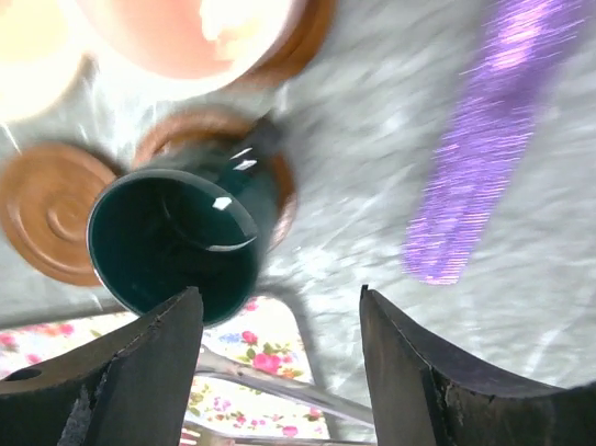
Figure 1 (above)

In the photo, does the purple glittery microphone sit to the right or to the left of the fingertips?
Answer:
right
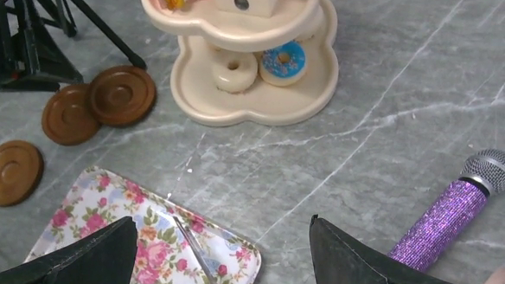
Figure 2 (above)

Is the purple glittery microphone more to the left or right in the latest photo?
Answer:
right
